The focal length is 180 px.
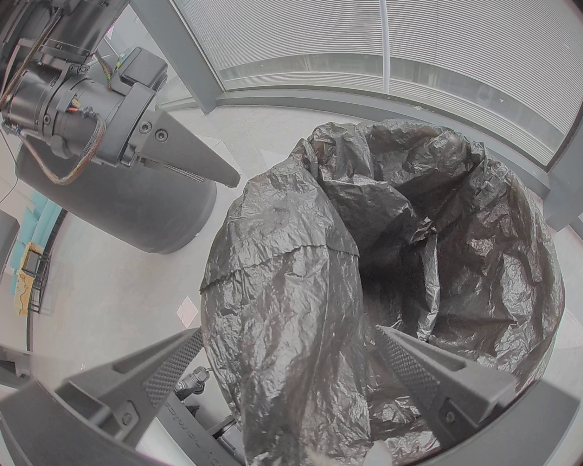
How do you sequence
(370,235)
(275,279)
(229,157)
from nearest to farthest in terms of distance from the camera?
1. (275,279)
2. (370,235)
3. (229,157)

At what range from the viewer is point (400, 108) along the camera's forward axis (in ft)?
1.392

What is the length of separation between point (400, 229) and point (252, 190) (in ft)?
0.463

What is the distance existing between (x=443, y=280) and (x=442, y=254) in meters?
0.027

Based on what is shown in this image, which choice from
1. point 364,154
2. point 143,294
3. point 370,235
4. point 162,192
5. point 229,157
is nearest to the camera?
point 364,154

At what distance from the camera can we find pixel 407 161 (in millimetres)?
131

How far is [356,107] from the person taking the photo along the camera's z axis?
481 millimetres

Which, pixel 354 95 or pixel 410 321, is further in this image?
pixel 354 95

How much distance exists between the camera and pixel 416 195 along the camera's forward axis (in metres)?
0.145

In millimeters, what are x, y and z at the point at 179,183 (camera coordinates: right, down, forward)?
(-246, -109, 356)

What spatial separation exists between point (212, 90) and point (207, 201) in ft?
2.586

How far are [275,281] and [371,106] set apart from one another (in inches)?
23.35

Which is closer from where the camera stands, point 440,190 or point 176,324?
point 440,190

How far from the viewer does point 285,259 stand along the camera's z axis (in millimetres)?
89

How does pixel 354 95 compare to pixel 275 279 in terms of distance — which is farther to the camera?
pixel 354 95

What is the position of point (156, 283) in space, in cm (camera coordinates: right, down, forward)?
(-37.9, 14.0, 43.0)

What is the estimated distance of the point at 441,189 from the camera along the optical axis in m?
0.131

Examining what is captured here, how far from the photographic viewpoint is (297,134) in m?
0.532

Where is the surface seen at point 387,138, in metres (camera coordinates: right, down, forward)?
(0.076, -0.075, 0.127)

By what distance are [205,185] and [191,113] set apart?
37.43 inches

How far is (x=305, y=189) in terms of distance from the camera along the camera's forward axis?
116mm

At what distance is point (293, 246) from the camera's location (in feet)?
0.303

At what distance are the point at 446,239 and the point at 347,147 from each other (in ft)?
0.432
